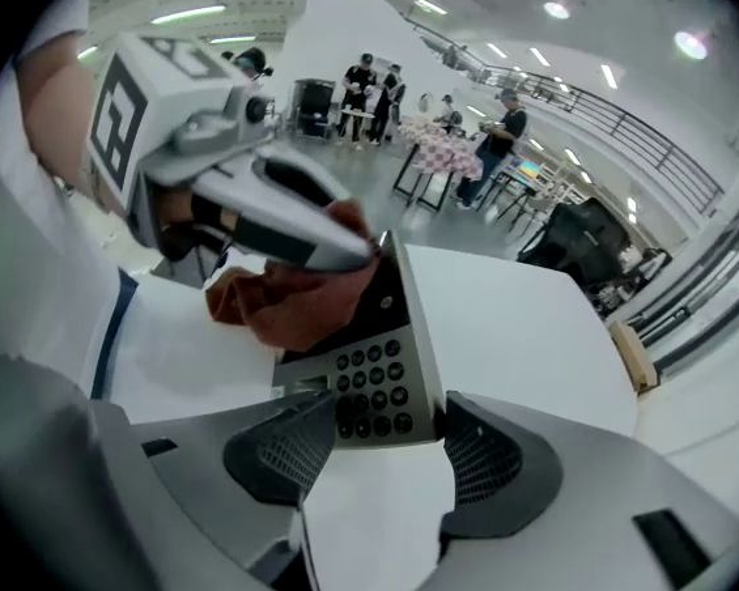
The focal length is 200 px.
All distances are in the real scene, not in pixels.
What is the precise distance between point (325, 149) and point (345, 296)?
144.60 inches

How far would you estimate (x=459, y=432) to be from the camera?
0.073m

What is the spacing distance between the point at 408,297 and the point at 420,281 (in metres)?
0.198

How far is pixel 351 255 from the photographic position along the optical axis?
11.2 centimetres

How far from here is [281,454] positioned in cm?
5.7

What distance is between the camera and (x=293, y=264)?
0.109m

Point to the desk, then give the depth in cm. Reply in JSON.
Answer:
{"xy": [522, 318], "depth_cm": 32.0}

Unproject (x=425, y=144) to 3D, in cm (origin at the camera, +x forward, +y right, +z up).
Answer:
(145.9, 47.3, 135.2)

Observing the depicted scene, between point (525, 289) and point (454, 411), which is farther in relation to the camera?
point (525, 289)

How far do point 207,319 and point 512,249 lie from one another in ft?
10.786

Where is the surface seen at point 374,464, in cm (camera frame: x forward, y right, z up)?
(15.6, 0.2, -16.4)

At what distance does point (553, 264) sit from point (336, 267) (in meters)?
1.450

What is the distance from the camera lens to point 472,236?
91.67 inches

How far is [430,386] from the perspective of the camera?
0.314 ft

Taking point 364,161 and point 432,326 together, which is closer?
point 432,326

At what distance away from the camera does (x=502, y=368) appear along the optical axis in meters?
0.246

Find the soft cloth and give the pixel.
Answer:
[268, 307]

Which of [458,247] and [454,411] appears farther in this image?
[458,247]

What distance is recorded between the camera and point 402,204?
231.0 centimetres
